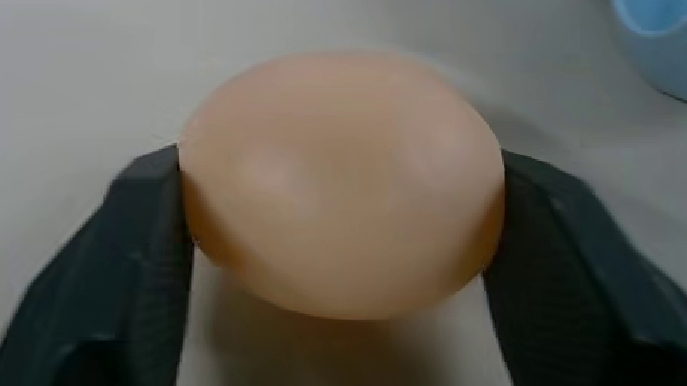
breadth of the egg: 4.6 centimetres.
